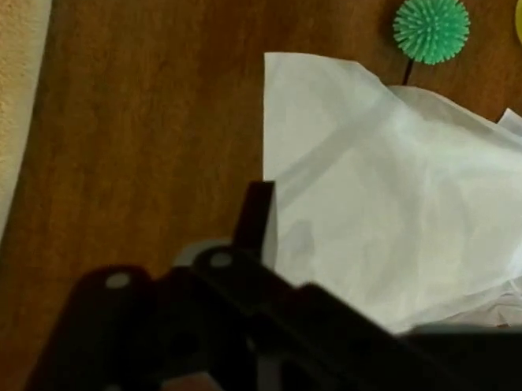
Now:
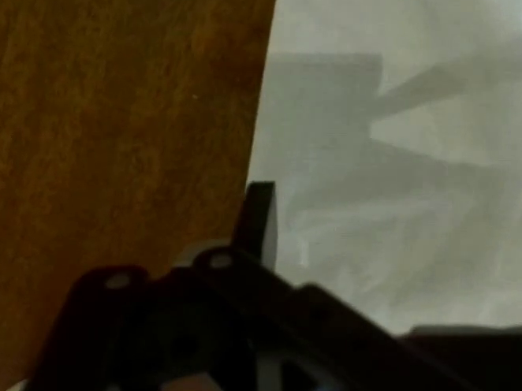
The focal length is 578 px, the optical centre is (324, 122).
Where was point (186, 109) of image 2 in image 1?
[222, 213]
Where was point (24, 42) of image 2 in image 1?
[123, 197]
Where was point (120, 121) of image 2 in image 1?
[184, 229]
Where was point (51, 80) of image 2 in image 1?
[141, 215]
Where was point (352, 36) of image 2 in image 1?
[309, 152]
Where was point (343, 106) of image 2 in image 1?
[312, 191]
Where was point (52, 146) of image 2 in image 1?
[145, 254]
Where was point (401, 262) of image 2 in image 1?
[366, 275]
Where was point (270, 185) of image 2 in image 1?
on the gripper
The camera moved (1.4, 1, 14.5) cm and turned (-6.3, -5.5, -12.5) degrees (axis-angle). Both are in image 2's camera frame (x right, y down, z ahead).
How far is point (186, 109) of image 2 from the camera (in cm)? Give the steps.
Match in image 1: (222, 213)
Lens distortion: small
With the camera's turn undone = (222, 213) rotated by (6.3, 5.5, 12.5) degrees = (269, 131)
Disparity in x = 269 - 186 = 83 px
Pixels from centre = 269 - 324 = -55 px
Depth = (focal length * move right - pixels from centre * move ahead) / disparity = (578 * 1.4 - (-55) * 14.5) / 83 = (809.2 - (-797.5)) / 83 = 1606.7 / 83 = 19.4 cm
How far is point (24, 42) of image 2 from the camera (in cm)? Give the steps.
Match in image 1: (123, 197)
Lens distortion: small
With the camera's turn undone = (123, 197) rotated by (6.3, 5.5, 12.5) degrees = (180, 94)
Disparity in x = 180 - 24 = 156 px
Pixels from centre = 180 - 324 = -144 px
Depth = (focal length * move right - pixels from centre * move ahead) / disparity = (578 * 1.4 - (-144) * 14.5) / 156 = (809.2 - (-2088)) / 156 = 2897.2 / 156 = 18.6 cm
